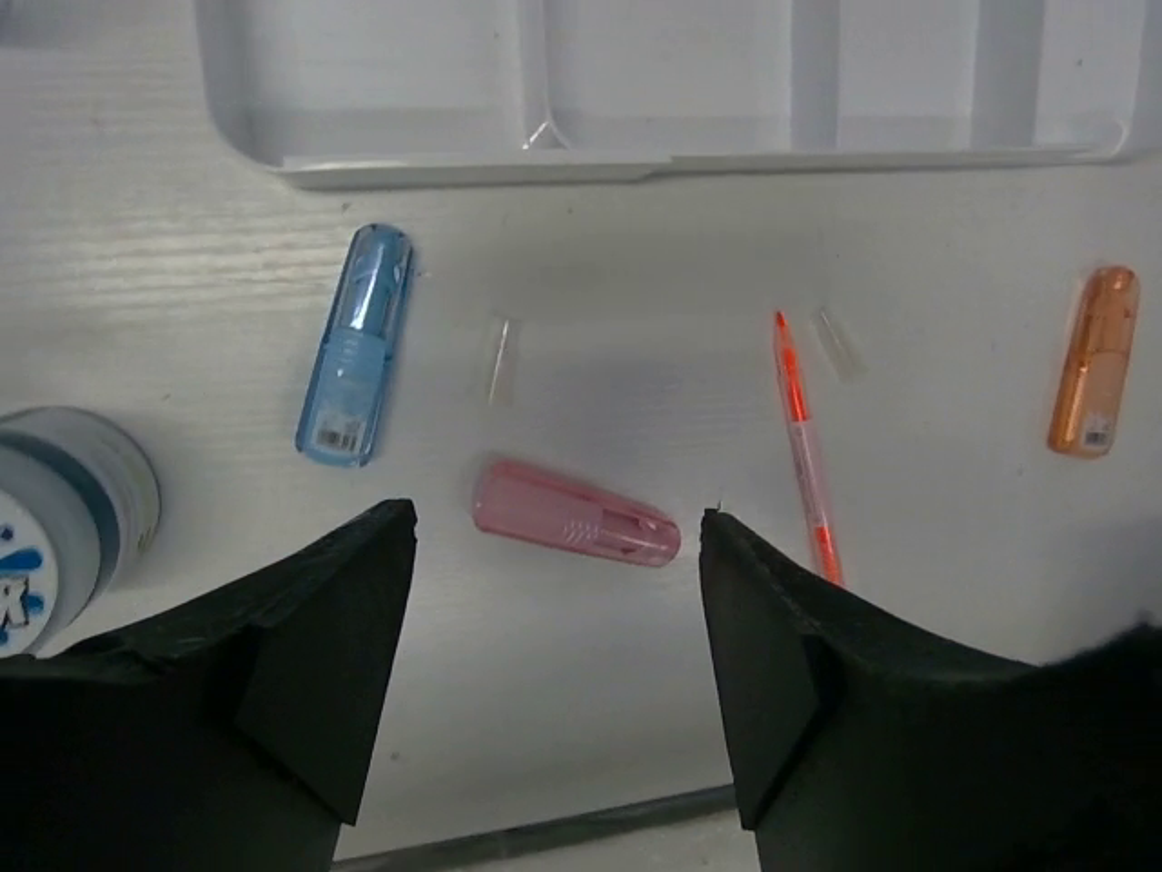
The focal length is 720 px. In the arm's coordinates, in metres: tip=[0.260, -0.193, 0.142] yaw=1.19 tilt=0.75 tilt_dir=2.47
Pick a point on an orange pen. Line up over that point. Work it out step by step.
Orange pen: pixel (801, 427)
Going straight down, the gripper lands at: (482, 430)
Error right in the image ≈ 0.131 m
Error up in the image ≈ -0.002 m
Image right, in the arm's axes = (cos(yaw), sin(yaw)) = (cos(1.19), sin(1.19)) = (0.372, 0.928)
Image up, in the arm's axes = (-sin(yaw), cos(yaw)) = (-0.928, 0.372)
Move = error right * image right + error up * image up = 0.131 * (0.372, 0.928) + (-0.002) * (-0.928, 0.372) = (0.051, 0.121) m
New position = tip + move = (0.260, -0.193) + (0.051, 0.121) = (0.311, -0.072) m
Length of the move = sqrt(0.051^2 + 0.121^2) = 0.131 m
Lined up before moving (within 0.02 m)? 0.131 >= 0.02, so no
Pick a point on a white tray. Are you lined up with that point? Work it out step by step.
White tray: pixel (333, 91)
Going straight down, the gripper lands at: (482, 430)
Error right in the image ≈ -0.049 m
Error up in the image ≈ 0.116 m
Image right, in the arm's axes = (cos(yaw), sin(yaw)) = (cos(1.19), sin(1.19)) = (0.372, 0.928)
Image up, in the arm's axes = (-sin(yaw), cos(yaw)) = (-0.928, 0.372)
Move = error right * image right + error up * image up = -0.049 * (0.372, 0.928) + 0.116 * (-0.928, 0.372) = (-0.126, -0.002) m
New position = tip + move = (0.260, -0.193) + (-0.126, -0.002) = (0.134, -0.195) m
Length of the move = sqrt((-0.126)^2 + (-0.002)^2) = 0.126 m
Lined up (within 0.02 m)? 0.126 >= 0.02, so no
